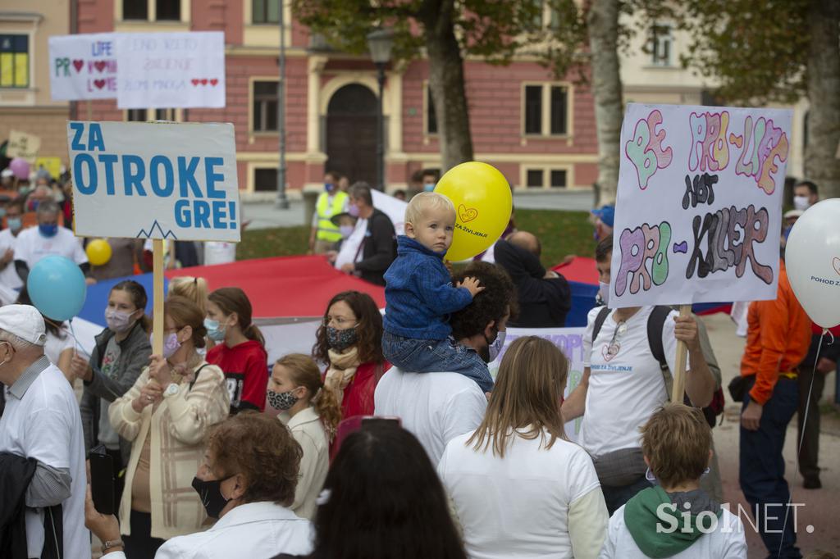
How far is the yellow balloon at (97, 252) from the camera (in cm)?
1114.1
